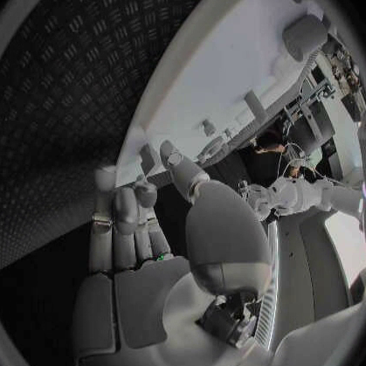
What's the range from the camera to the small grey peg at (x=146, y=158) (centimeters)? 12.0 cm
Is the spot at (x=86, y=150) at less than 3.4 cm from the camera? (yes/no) no
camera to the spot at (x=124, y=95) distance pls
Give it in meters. 0.068 m
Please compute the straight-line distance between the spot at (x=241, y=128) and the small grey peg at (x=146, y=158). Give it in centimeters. 34.8 cm
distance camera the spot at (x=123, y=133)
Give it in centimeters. 9.6 cm
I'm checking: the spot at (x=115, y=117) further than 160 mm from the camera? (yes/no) no
